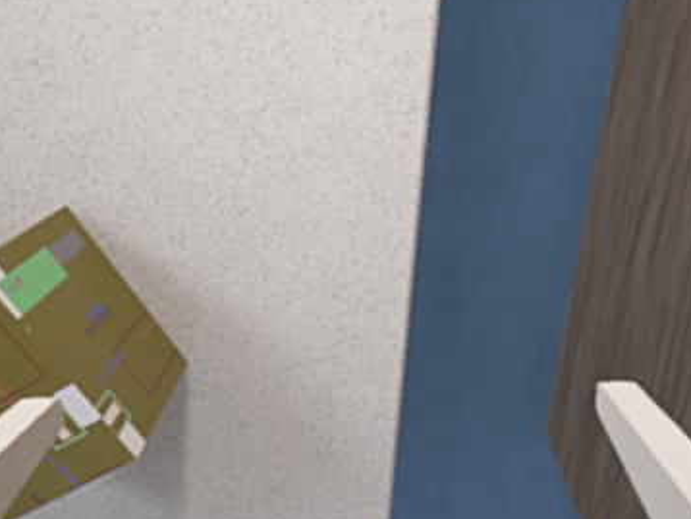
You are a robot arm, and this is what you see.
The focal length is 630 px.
farthest of the surface at (527, 491) and the box @ (31, 348) ... The surface at (527, 491)
sensor-to-surface at (290, 328) distance ... 30.6 cm
depth at the surface at (319, 350) ... 31.0 cm
farther object (the surface at (182, 330) | the surface at (481, 149)) ... The surface at (481, 149)
the surface at (541, 456) camera depth ... 123.9 cm
camera-to-surface at (398, 365) distance ... 31.1 cm
